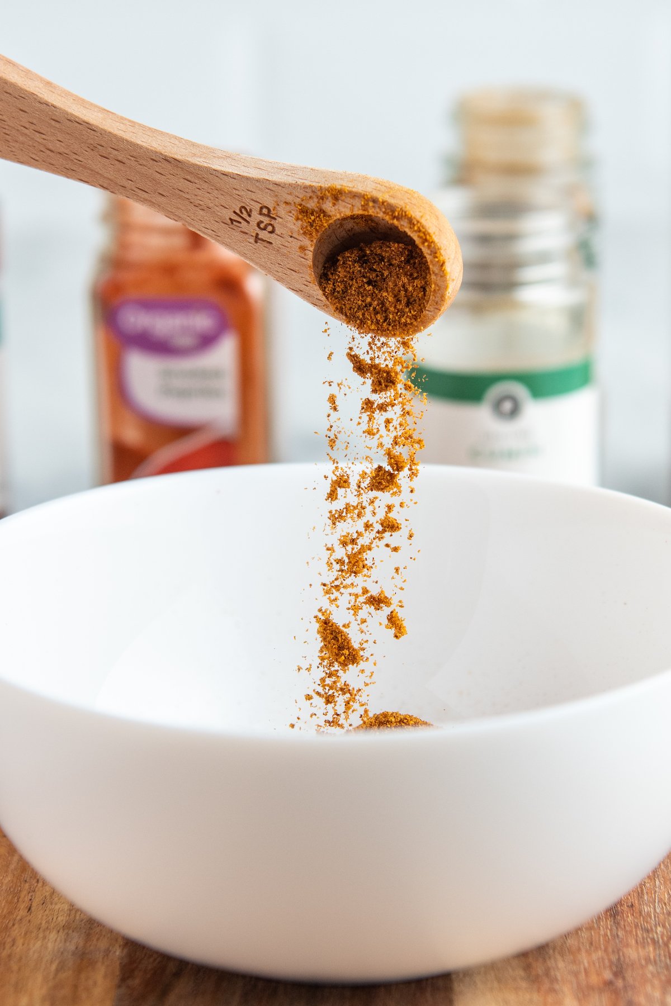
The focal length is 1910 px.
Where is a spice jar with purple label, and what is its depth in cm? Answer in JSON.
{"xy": [176, 349], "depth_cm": 49.9}
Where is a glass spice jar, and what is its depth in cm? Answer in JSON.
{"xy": [518, 296], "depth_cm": 48.3}
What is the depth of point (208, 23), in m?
0.632
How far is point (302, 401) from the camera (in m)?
0.662
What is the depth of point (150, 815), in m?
0.286
